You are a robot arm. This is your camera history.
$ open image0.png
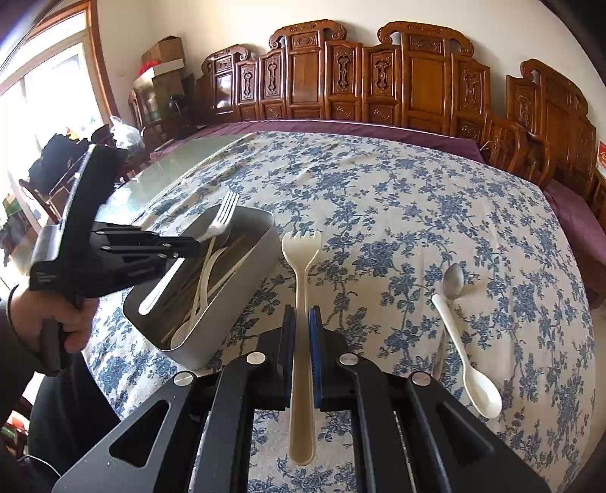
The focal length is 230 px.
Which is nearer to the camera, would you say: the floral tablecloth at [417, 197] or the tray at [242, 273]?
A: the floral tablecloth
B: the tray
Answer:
B: the tray
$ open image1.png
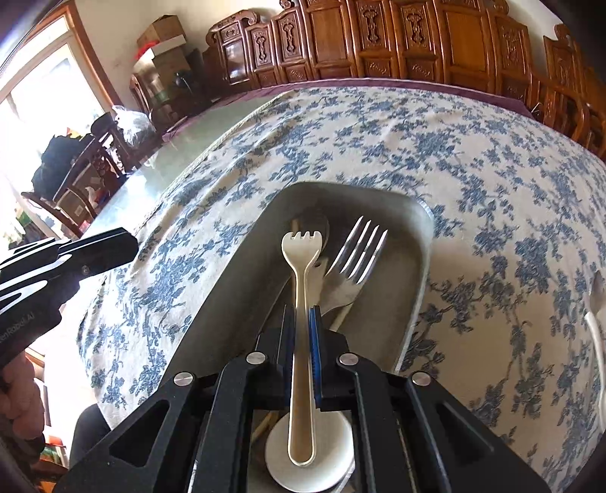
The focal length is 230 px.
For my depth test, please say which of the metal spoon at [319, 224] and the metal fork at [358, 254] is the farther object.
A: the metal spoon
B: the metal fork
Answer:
A: the metal spoon
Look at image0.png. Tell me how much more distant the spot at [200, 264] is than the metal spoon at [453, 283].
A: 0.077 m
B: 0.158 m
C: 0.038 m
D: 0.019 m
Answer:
A: 0.077 m
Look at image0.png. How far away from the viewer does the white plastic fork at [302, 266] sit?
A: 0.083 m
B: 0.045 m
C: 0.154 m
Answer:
C: 0.154 m
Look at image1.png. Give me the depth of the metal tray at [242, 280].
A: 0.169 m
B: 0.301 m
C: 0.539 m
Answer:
A: 0.169 m
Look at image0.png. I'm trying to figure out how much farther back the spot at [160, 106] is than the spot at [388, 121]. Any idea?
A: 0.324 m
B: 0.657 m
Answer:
A: 0.324 m
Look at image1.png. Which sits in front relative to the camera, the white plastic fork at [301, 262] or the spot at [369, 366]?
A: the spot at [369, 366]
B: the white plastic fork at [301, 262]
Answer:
A: the spot at [369, 366]
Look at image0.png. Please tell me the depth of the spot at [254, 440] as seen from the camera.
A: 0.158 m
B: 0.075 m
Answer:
A: 0.158 m
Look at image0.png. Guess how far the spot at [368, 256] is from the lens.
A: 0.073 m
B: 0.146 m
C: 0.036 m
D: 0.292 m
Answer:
D: 0.292 m
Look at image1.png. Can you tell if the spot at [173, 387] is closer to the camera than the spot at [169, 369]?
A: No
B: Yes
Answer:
B: Yes
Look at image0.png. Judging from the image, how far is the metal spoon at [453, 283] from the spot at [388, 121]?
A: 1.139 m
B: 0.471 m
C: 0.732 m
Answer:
A: 1.139 m
